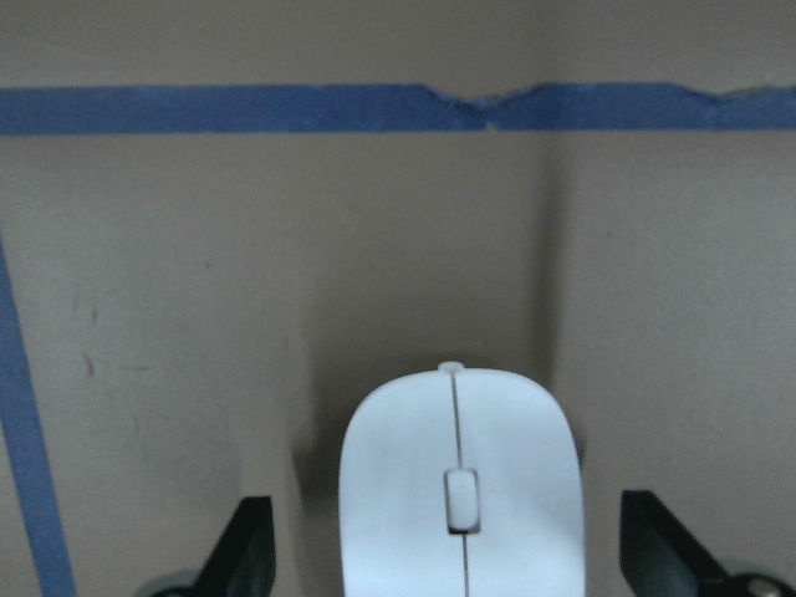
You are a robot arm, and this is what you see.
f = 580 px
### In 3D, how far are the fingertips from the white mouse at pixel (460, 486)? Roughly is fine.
About 3 cm.

